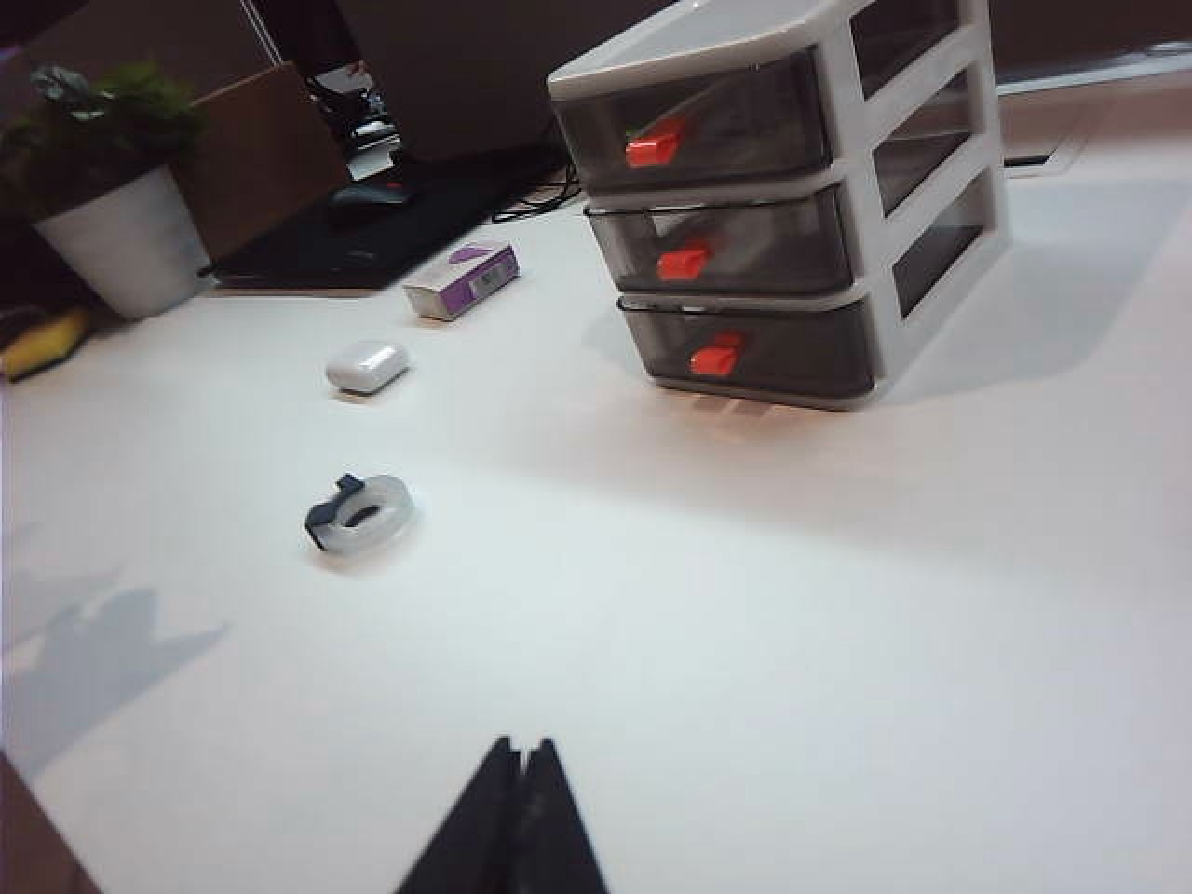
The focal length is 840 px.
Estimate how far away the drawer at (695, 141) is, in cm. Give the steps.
Actual size: about 3.8 cm
Endpoints: (683, 80), (703, 181)
Apparent size = sqrt((703 - 683)^2 + (181 - 80)^2) = 103 px
Distance = focal length * actual size / apparent size = 840 * 3.8 / 103 = 31.0 cm
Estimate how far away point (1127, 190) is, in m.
0.443
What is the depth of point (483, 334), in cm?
59.3
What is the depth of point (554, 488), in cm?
40.2
